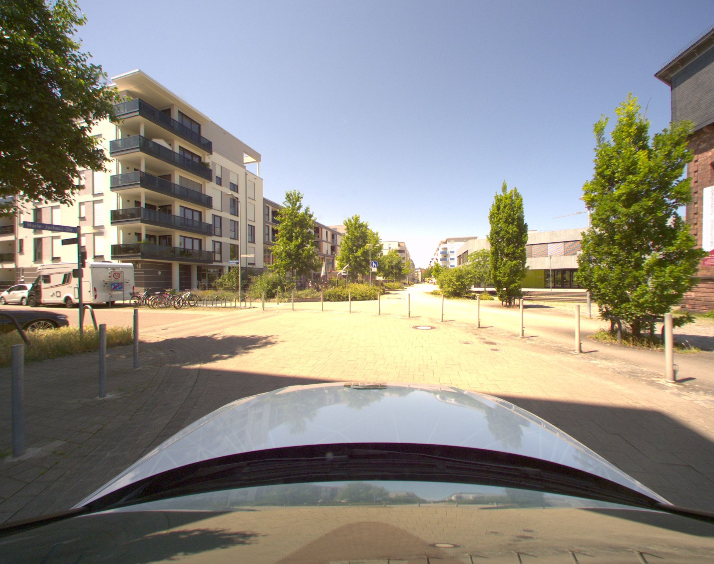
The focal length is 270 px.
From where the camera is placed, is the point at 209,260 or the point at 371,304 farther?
the point at 209,260

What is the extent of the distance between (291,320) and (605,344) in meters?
9.26

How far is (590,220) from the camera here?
6.06m

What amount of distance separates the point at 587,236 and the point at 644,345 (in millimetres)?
2593

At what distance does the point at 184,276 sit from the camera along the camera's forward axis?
28.3 meters

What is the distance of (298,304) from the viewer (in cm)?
1678

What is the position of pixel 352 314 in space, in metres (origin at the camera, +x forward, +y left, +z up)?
(11.79, 0.42, -1.50)

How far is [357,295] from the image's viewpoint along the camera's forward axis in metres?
20.8

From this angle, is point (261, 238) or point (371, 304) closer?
point (371, 304)

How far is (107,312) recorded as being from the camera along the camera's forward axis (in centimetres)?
1410

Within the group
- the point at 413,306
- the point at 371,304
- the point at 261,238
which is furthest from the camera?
the point at 261,238

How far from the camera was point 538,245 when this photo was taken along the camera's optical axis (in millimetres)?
39754

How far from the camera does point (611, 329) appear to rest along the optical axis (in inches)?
260

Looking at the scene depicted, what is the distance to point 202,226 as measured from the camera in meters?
27.7

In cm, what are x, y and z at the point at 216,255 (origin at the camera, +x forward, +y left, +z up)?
(2973, 1624, 273)

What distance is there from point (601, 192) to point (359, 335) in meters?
6.89

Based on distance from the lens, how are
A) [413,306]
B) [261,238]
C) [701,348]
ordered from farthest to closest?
[261,238] → [413,306] → [701,348]

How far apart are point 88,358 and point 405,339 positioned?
693cm

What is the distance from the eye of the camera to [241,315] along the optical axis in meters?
12.1

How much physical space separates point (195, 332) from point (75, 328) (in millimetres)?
2904

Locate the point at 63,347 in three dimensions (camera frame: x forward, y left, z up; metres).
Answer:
(6.00, 6.70, -1.49)

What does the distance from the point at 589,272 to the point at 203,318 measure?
13478 millimetres

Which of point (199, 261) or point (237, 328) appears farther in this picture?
point (199, 261)
